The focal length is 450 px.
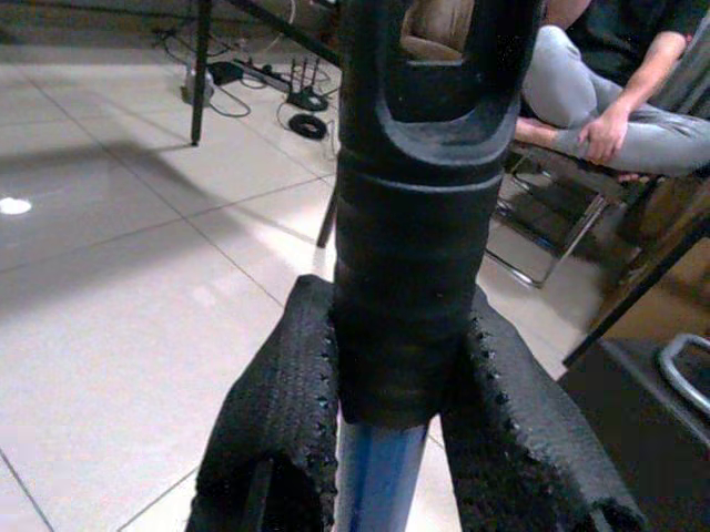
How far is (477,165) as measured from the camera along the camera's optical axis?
60mm

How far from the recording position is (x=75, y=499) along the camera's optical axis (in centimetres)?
60.5

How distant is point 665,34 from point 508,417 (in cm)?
152.7

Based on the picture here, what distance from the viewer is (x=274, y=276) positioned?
1.054 m

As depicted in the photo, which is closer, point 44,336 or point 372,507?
point 372,507

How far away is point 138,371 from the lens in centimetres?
77.1

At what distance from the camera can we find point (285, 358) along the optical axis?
66 millimetres

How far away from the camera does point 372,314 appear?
0.228 ft

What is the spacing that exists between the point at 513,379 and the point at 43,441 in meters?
0.785

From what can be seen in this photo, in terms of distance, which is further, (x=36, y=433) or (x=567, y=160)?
(x=567, y=160)

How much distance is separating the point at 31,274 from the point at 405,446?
984mm

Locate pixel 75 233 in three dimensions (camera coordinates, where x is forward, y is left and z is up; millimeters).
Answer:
(954, 596, 59)

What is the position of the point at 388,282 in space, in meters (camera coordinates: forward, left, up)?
(0.065, -0.005, -0.003)

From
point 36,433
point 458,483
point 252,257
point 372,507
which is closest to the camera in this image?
point 458,483

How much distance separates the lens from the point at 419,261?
63 mm

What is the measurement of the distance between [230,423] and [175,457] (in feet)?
2.399

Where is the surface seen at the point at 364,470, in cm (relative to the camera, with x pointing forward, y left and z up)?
(9.4, -0.2, -4.4)

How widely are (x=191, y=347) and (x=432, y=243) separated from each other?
856 millimetres

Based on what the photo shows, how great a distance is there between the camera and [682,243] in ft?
3.024

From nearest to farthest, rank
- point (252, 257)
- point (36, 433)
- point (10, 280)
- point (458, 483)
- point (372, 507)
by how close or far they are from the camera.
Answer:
point (458, 483)
point (372, 507)
point (36, 433)
point (10, 280)
point (252, 257)

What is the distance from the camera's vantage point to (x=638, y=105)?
1.163m

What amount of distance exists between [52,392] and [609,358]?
912mm

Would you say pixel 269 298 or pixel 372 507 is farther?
pixel 269 298
